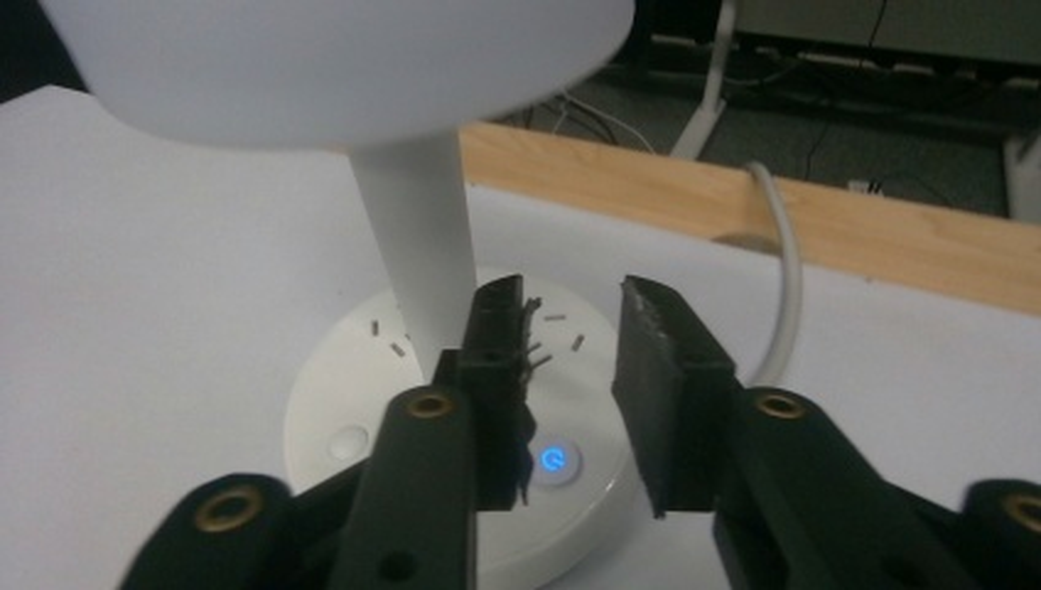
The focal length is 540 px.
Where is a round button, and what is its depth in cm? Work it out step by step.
Position in the image: (553, 448)
Endpoints: (556, 438), (556, 485)
Span in pixels = 485 - 438 = 47 px
Physical span ~ 1.3 cm
Distance = focal length * physical span / span in pixels = 540 * 1.3 / 47 = 14.9 cm
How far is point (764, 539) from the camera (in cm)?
6.6
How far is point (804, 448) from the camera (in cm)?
6.3
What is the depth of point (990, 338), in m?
0.21
